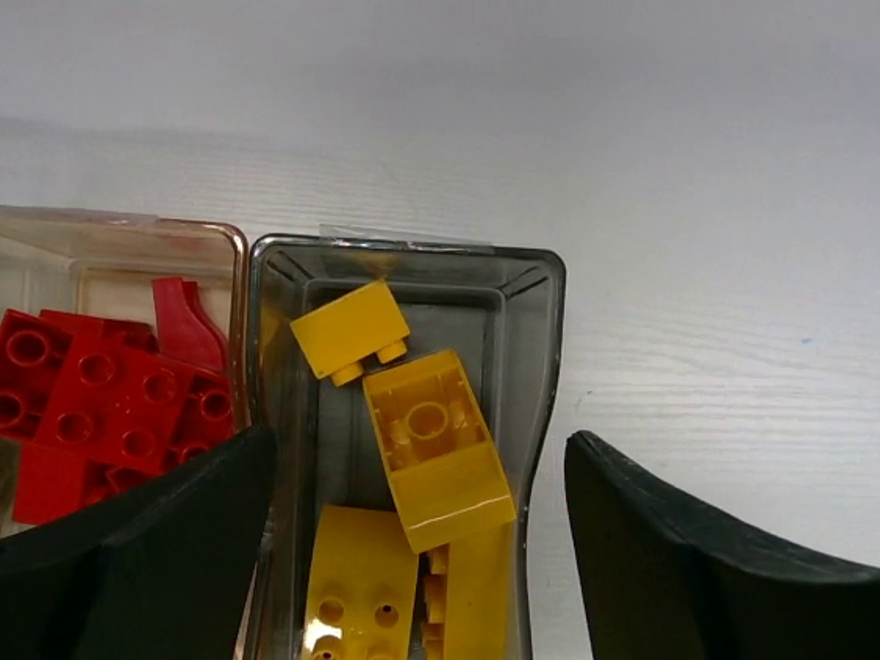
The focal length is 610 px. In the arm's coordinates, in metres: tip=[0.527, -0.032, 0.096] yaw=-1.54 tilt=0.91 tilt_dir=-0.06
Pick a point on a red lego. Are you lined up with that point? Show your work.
Red lego: pixel (191, 338)
Where the gripper would land if it went straight down: (407, 432)
Error right in the picture ≈ -0.068 m
Error up in the picture ≈ 0.029 m
Picture right, in the arm's axes = (cos(yaw), sin(yaw)) = (cos(-1.54), sin(-1.54)) = (0.031, -1.000)
Picture up, in the arm's axes = (-sin(yaw), cos(yaw)) = (1.000, 0.031)
Move = error right × picture right + error up × picture up = -0.068 × (0.031, -1.000) + 0.029 × (1.000, 0.031) = (0.027, 0.069) m
Goal = tip + move = (0.527, -0.032) + (0.027, 0.069) = (0.554, 0.037) m
Length of the move = √(0.027² + 0.069²) = 0.074 m
Lined up (within 0.02 m)? 0.074 ≥ 0.02, so no
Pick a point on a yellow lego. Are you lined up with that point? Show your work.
Yellow lego: pixel (361, 581)
Where the gripper would land if it went straight down: (407, 432)
Error right in the picture ≈ -0.013 m
Error up in the picture ≈ -0.043 m
Picture right, in the arm's axes = (cos(yaw), sin(yaw)) = (cos(-1.54), sin(-1.54)) = (0.031, -1.000)
Picture up, in the arm's axes = (-sin(yaw), cos(yaw)) = (1.000, 0.031)
Move = error right × picture right + error up × picture up = -0.013 × (0.031, -1.000) + (-0.043) × (1.000, 0.031) = (-0.043, 0.012) m
Goal = tip + move = (0.527, -0.032) + (-0.043, 0.012) = (0.484, -0.020) m
Length of the move = √((-0.043)² + 0.012²) = 0.045 m
Lined up (within 0.02 m)? 0.045 ≥ 0.02, so no
